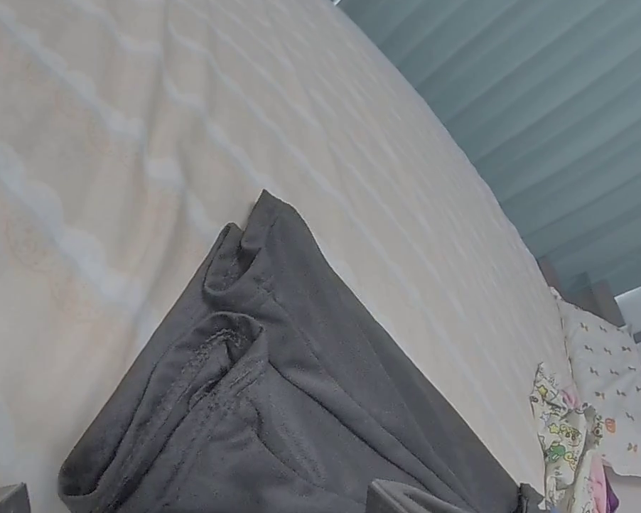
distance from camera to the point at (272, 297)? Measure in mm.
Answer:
roughly 200 mm
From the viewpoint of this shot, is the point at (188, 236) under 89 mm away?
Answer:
nope
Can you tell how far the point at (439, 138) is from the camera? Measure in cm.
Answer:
roughly 99.1 cm
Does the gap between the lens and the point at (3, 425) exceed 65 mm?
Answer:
yep
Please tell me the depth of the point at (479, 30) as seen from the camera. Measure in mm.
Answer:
roughly 1326 mm
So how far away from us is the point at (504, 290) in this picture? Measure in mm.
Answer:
roughly 740 mm
